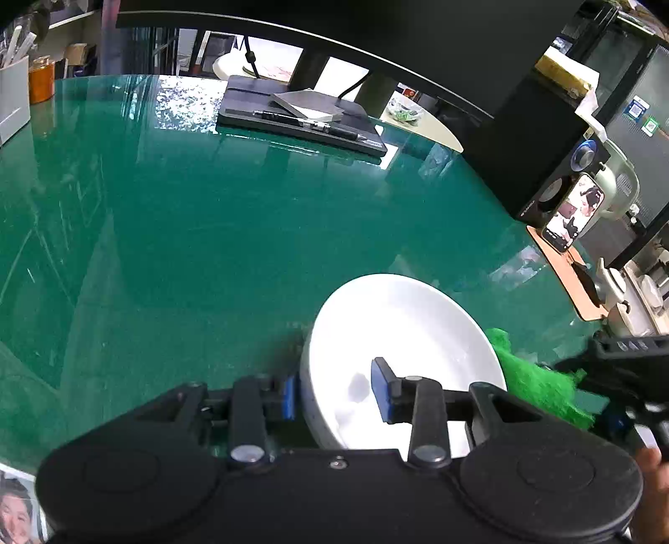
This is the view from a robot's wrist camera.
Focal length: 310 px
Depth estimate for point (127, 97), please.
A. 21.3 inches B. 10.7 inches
B. 10.7 inches
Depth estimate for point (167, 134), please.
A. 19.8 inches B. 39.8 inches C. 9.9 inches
C. 9.9 inches
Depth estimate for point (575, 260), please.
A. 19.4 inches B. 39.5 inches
A. 19.4 inches
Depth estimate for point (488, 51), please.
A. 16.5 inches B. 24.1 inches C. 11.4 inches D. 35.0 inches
C. 11.4 inches
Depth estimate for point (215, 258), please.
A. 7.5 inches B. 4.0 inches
A. 7.5 inches
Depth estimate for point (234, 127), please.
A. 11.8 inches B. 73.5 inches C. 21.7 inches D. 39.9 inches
A. 11.8 inches
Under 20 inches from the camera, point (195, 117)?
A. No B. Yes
B. Yes
